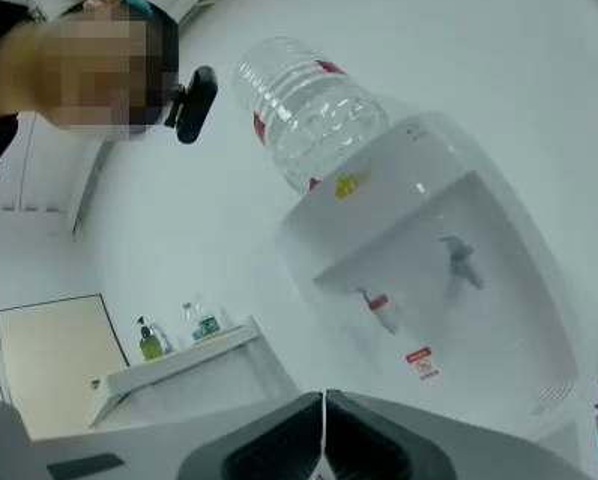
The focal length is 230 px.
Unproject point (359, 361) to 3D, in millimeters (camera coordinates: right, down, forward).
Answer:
(82, 167, 275)

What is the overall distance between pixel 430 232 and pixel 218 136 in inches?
33.62

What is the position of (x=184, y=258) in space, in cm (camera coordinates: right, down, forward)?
(-50.9, 6.9, 96.2)

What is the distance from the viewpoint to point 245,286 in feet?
2.538

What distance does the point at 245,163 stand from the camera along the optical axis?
2.522 ft

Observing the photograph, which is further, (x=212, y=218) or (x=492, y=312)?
(x=212, y=218)

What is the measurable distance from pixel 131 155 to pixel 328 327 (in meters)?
1.739

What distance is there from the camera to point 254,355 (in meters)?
0.735

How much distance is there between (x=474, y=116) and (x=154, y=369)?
1.014 metres

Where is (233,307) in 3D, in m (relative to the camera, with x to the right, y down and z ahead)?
(-0.246, 0.245, 0.807)

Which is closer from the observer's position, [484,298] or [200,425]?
[484,298]

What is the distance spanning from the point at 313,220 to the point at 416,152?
0.512 feet

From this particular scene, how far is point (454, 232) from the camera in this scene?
0.802 feet

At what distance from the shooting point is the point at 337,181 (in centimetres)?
29.3

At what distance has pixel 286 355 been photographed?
27.04 inches

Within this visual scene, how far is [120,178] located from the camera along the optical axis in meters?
1.478

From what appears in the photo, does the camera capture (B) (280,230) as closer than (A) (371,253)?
No

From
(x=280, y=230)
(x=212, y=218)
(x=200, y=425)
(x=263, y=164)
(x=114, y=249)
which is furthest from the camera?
(x=114, y=249)

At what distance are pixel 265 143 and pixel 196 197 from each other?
56.3cm

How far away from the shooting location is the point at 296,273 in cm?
31.9

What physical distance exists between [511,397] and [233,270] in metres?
0.813

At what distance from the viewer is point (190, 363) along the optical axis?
521 millimetres

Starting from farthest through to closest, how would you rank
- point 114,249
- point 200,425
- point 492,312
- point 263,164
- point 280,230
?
point 114,249 > point 263,164 > point 200,425 > point 280,230 > point 492,312
